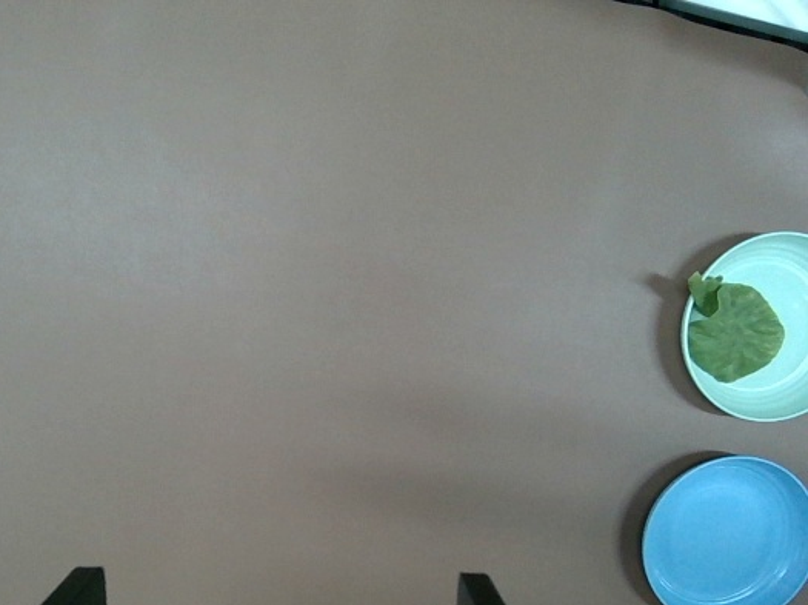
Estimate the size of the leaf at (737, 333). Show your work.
True size ≈ 9.4 cm
Opposite edges: (708, 373), (763, 299)
Apparent size = √((763 - 708)² + (373 - 299)²) = 92 px
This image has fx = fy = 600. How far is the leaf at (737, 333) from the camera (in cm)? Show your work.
Distance = focal length · true size / apparent size = 600 · 9.4 / 92 = 61.3 cm
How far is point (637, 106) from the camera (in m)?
0.610
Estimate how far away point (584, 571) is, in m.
0.669
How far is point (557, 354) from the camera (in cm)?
63.8
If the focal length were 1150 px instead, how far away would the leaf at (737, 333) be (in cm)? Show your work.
Distance = focal length · true size / apparent size = 1150 · 9.4 / 92 = 117.5 cm
